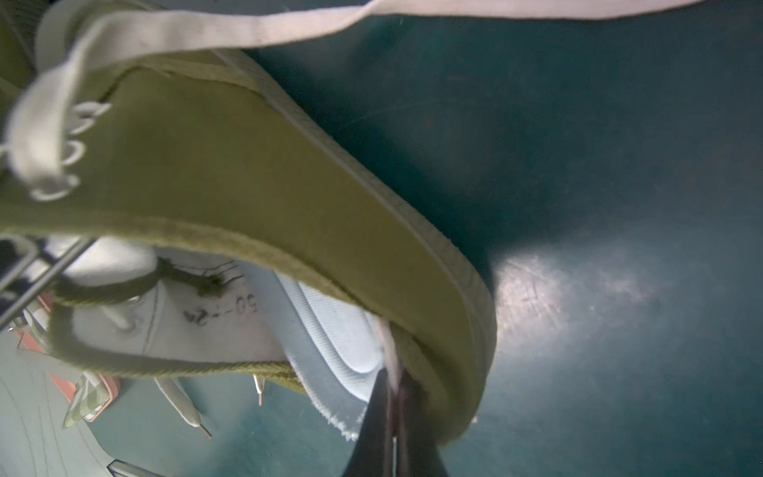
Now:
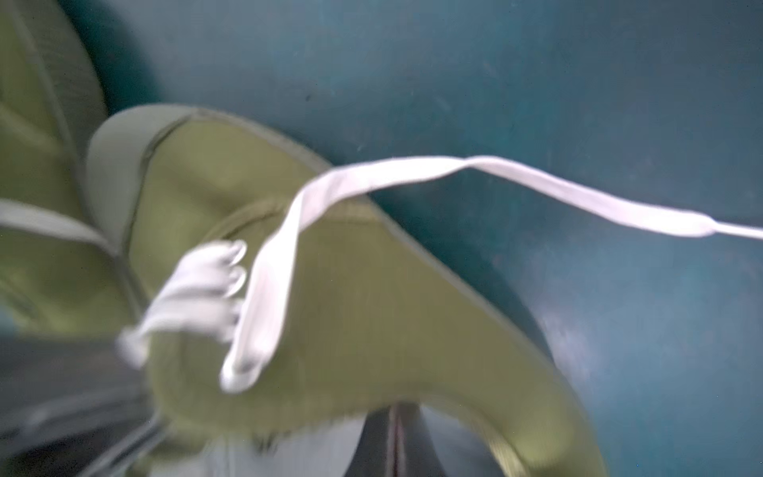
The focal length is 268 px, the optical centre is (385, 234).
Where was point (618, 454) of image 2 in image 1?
[623, 331]
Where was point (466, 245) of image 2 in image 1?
[403, 102]
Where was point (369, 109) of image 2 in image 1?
out of view
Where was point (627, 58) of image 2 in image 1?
out of view
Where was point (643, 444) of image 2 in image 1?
[656, 315]
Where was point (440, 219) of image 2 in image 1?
[371, 79]
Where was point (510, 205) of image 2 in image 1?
[442, 33]
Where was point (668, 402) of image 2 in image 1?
[689, 254]
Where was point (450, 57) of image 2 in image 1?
out of view
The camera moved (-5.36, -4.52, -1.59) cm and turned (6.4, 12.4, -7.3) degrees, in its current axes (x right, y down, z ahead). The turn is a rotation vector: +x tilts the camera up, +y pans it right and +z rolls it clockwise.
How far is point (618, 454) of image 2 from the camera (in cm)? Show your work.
Same point in image 1: (623, 331)
Lens distortion: small, but non-square pixels can throw off triangulation
Estimated depth ~ 13.7 cm
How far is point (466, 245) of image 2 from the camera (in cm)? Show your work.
Same point in image 1: (403, 102)
Lens distortion: small, but non-square pixels can throw off triangulation
Estimated depth ~ 13.7 cm
